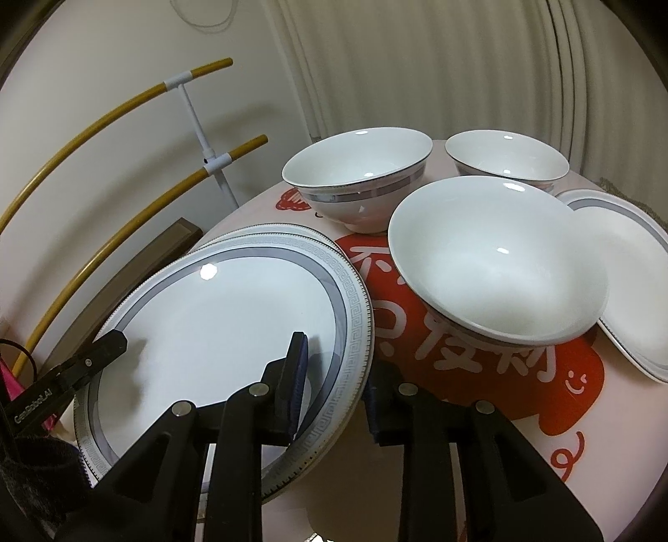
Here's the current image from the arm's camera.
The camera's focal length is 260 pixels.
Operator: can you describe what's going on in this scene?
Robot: a black gripper is reaching over a round table, with its left jaw at a white plate that has a grey band. white bowls and another plate sit on the table, which has a red design with white writing on it. behind it there's a pale curtain, a plain wall and a curved yellow and white railing.
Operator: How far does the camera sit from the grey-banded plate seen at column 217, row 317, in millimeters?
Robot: 172 millimeters.
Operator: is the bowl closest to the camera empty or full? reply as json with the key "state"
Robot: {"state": "empty"}
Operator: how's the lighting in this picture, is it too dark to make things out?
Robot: no, it's bright enough to see things clearly, with some shiny highlights on the dishes.
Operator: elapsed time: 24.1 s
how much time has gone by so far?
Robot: 24.1 seconds
